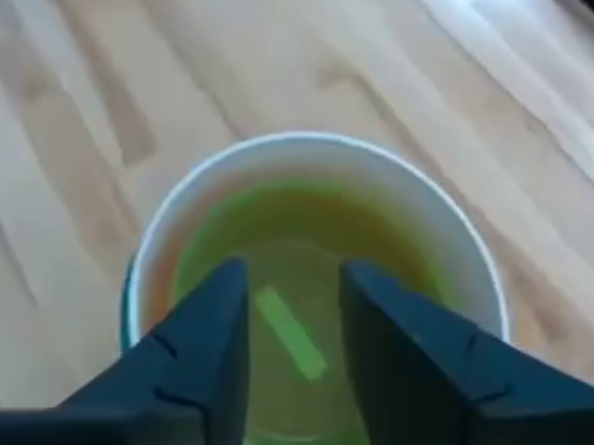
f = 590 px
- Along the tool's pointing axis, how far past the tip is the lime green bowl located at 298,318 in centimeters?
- 14.2cm along the approach axis.
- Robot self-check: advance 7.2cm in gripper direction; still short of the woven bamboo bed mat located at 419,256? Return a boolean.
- I don't see any woven bamboo bed mat in this image.
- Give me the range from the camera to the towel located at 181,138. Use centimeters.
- I can't see the towel here.
